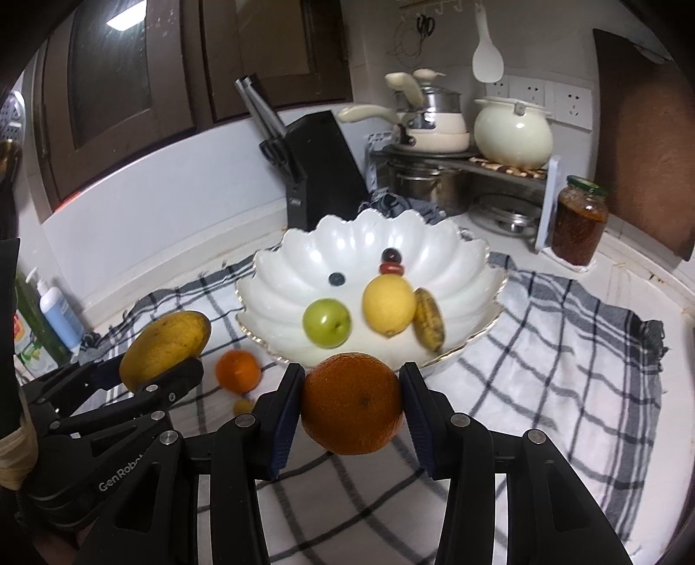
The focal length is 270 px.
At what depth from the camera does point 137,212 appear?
358 millimetres

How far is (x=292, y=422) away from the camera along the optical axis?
0.289 feet

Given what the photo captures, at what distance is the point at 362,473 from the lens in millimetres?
176

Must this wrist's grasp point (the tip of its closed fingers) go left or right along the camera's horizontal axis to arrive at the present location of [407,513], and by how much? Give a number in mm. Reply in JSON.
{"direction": "right", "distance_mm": 39}

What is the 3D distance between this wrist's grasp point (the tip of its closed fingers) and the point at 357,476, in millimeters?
110

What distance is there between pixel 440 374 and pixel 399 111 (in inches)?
19.98

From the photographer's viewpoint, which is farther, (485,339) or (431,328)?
(485,339)

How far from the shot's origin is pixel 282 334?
0.896 feet

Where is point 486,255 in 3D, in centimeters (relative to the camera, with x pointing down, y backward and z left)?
(-4.9, -27.5, -15.4)

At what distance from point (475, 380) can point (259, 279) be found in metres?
0.26

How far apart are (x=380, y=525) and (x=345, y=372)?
0.14 meters

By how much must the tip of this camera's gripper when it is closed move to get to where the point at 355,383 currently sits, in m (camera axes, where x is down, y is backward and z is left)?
(-0.003, 0.027, 0.000)

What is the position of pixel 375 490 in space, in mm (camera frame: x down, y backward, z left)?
(144, -164, -18)

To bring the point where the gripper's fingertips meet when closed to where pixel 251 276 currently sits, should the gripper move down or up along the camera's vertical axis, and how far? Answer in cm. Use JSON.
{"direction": "up", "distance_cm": 6.3}

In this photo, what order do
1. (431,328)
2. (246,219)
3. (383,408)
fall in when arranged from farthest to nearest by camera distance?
(246,219) > (431,328) > (383,408)

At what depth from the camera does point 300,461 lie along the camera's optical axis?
187 mm

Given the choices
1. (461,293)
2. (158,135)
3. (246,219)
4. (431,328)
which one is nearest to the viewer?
(431,328)

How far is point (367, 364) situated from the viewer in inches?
4.35

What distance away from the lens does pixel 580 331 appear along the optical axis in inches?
9.53

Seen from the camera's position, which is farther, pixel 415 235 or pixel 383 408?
pixel 415 235

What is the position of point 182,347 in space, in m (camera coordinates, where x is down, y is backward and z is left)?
(0.030, -0.141, 0.105)

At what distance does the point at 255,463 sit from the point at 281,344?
0.19 metres

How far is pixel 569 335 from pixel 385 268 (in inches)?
9.99

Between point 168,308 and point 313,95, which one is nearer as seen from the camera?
point 168,308

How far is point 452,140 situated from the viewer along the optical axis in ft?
1.41

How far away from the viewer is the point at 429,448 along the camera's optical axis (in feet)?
0.22

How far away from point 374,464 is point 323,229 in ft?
1.02
